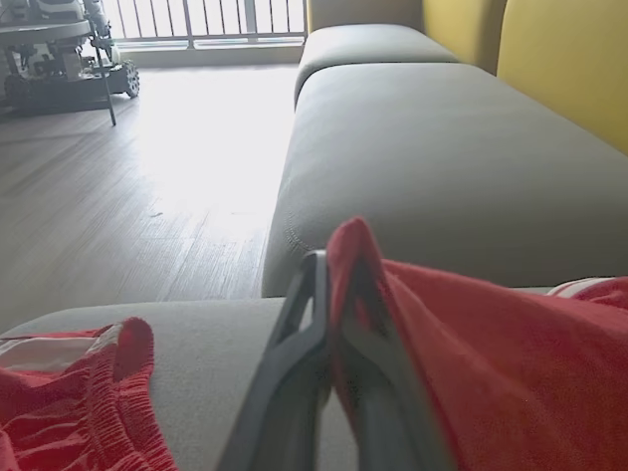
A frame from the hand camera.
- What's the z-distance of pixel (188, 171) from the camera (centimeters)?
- It's about 170.1 cm away.
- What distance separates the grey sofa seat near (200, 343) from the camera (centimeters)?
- It's roughly 37.0 cm from the lens.
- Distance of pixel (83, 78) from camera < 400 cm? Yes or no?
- yes
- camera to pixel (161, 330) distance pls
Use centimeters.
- Looks like 38.7 cm.
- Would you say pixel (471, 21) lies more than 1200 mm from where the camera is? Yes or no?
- yes
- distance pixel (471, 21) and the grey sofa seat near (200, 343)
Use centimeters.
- ~156.9 cm
